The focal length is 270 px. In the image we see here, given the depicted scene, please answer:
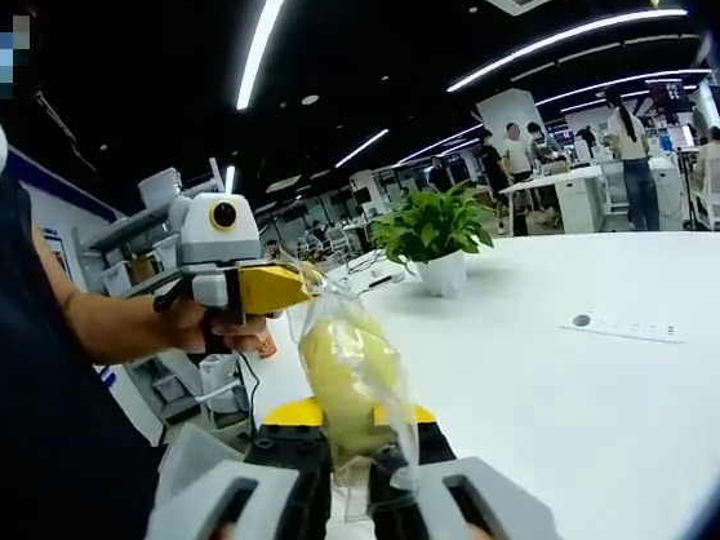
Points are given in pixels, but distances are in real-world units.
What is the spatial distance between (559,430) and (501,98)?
217.00 inches

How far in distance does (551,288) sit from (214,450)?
30.81 inches

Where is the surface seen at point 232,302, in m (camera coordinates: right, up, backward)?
(-0.083, -0.021, -0.163)

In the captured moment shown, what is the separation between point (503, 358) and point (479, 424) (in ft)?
0.513

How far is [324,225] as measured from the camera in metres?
5.759

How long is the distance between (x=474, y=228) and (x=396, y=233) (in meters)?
0.227

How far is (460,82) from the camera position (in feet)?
10.341

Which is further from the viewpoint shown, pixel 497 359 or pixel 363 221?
pixel 363 221

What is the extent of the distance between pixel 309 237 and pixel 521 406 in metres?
5.670

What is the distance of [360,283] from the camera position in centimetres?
128.2

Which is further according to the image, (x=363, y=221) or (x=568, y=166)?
(x=363, y=221)

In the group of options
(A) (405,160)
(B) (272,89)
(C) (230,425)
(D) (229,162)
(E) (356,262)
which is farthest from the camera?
(A) (405,160)

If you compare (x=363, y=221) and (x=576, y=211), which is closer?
(x=576, y=211)

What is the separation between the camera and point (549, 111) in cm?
378.6

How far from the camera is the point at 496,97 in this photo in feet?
12.779

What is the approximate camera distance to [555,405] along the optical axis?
27.5cm

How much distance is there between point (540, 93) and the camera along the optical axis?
3.681m

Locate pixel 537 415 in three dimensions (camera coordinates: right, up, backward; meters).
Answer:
(0.250, -0.200, -0.279)

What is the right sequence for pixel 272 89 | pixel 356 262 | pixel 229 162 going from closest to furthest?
pixel 356 262, pixel 272 89, pixel 229 162

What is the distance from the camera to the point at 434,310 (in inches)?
28.86

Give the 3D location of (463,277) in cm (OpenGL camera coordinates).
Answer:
(31.5, -2.0, -78.1)

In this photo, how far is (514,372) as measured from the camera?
0.382 metres

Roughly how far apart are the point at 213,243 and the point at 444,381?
0.427 metres
